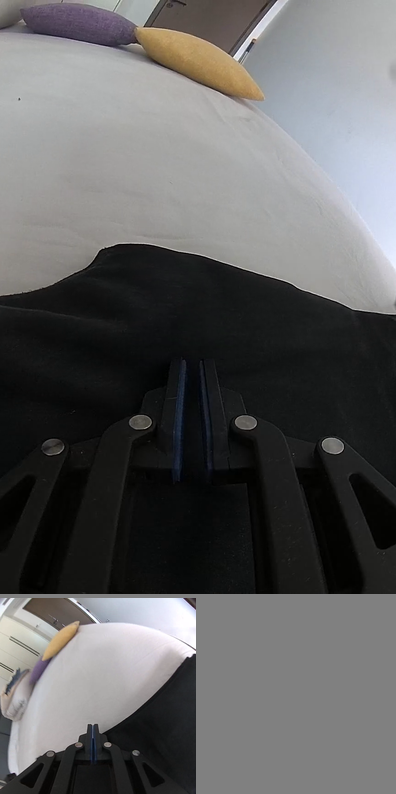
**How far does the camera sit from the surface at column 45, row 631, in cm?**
210 cm.

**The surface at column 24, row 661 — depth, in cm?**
198 cm.

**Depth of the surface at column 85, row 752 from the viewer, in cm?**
7 cm.

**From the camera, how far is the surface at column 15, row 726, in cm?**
105 cm.

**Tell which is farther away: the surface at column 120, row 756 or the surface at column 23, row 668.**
The surface at column 23, row 668.

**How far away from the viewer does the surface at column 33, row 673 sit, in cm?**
100 cm.

